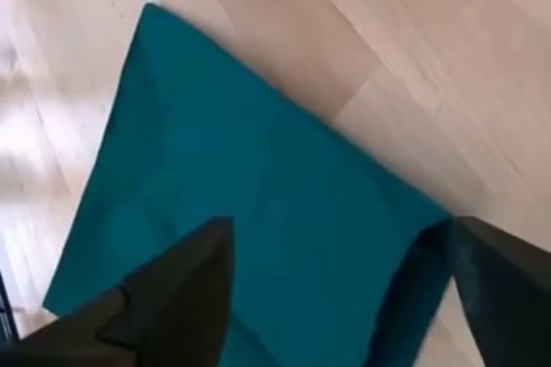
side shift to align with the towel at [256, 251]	Left by 0.031 m
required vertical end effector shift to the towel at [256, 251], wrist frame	Down by 0.073 m
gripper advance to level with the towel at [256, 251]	0.115 m
